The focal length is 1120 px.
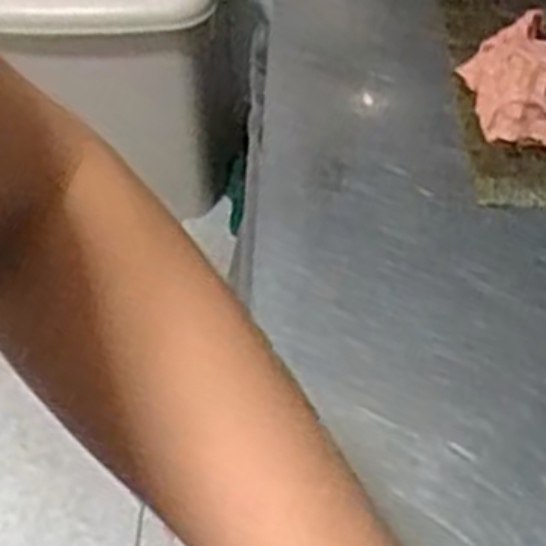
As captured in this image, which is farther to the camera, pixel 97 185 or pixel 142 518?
pixel 142 518

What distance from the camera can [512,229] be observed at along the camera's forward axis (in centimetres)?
62.8

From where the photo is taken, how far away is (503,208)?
63.6 centimetres

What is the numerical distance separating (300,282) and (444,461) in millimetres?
129

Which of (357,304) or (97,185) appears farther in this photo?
(357,304)

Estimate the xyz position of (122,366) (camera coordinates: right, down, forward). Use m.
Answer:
(-0.045, 0.028, 0.346)

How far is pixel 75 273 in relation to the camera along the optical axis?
13.44 inches

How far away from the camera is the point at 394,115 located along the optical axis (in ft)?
2.316

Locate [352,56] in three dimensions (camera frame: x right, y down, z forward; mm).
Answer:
(56, -152, 774)

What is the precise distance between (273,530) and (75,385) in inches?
2.97

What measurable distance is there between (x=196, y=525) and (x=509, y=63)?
418 millimetres

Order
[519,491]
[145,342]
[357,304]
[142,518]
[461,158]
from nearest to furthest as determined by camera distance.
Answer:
1. [145,342]
2. [519,491]
3. [357,304]
4. [461,158]
5. [142,518]

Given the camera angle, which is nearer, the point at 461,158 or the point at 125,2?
the point at 461,158

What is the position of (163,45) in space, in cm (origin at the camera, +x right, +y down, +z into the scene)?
(-14.9, -30.6, 149.7)

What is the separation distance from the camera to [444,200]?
643 millimetres

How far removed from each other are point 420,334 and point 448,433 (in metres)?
0.060

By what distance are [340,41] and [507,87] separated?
16.3 centimetres

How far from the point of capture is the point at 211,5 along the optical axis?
1.458 meters

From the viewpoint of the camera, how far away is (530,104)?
0.655 metres

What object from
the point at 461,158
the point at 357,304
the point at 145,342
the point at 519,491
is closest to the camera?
the point at 145,342

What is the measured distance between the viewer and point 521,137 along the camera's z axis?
658mm

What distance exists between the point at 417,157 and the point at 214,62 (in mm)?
847

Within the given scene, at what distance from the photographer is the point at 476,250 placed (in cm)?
61.7
